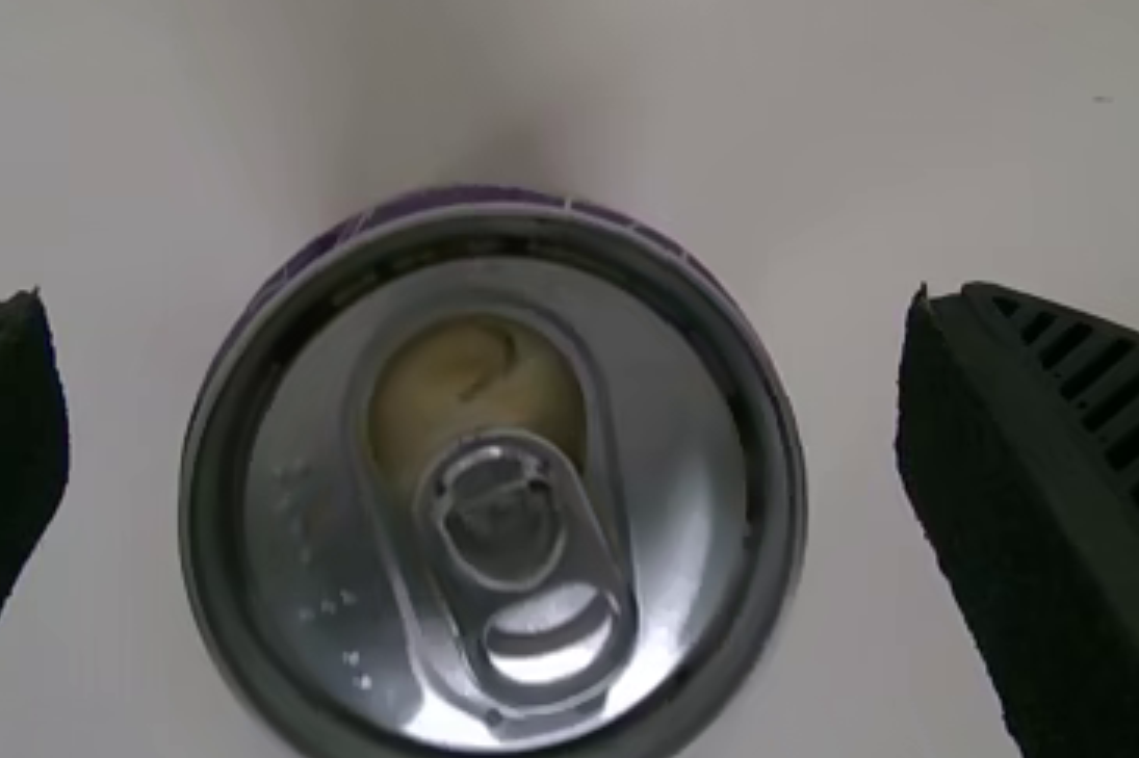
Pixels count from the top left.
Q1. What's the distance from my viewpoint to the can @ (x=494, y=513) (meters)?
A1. approx. 0.106 m

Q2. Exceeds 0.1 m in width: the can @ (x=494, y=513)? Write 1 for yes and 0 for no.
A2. 0

